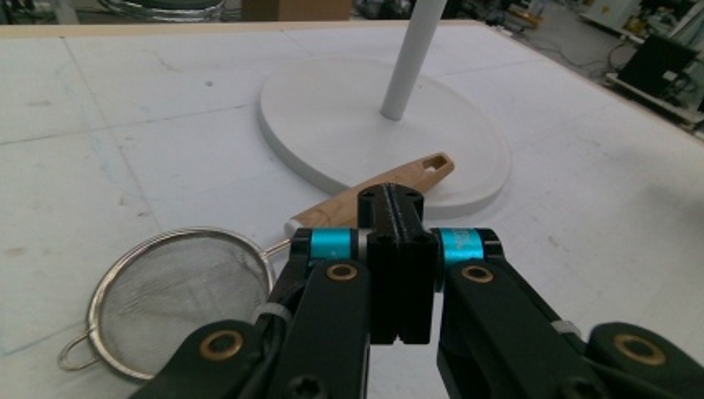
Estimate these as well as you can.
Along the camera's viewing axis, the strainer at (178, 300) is 158 millimeters out.
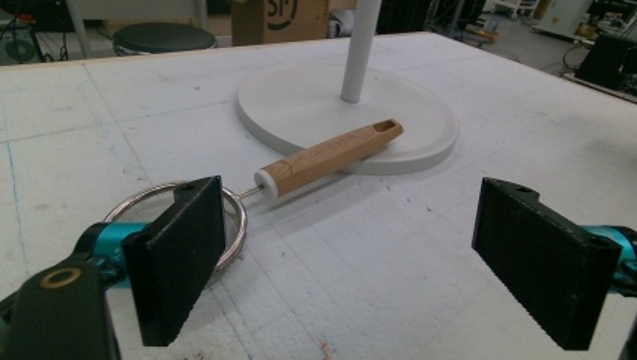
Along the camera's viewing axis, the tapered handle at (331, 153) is 209 millimeters out.
